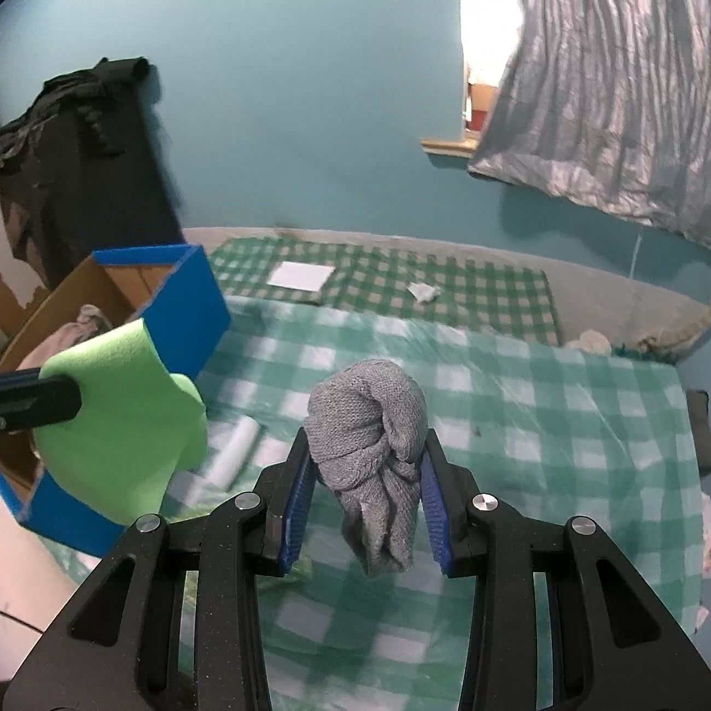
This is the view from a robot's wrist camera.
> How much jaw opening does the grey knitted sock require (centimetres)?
3.0
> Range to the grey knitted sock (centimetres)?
10.1
